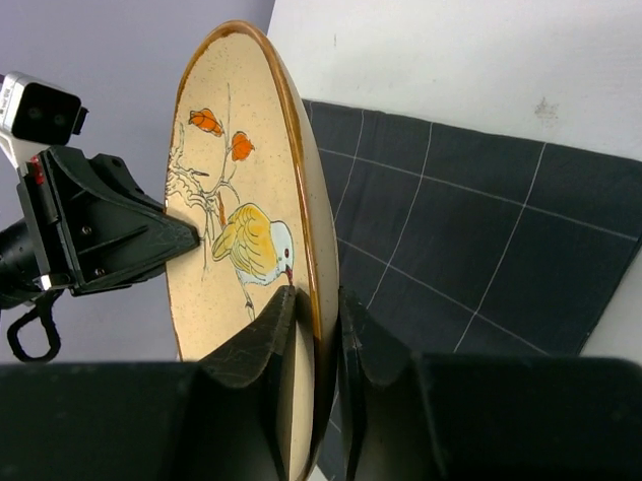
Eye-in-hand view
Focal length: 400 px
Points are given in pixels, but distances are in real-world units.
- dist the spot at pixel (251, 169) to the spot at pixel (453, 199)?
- It's about 20.0 centimetres.
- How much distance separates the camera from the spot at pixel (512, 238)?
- Close to 29.3 centimetres.
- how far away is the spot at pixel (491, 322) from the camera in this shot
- 29.8 centimetres from the camera.
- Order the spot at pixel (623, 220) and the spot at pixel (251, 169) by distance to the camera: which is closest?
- Closer: the spot at pixel (251, 169)
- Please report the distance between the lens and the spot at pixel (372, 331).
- 9.8 centimetres from the camera.
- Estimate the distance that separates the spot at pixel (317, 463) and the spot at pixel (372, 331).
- About 38.7 centimetres, straight-line.
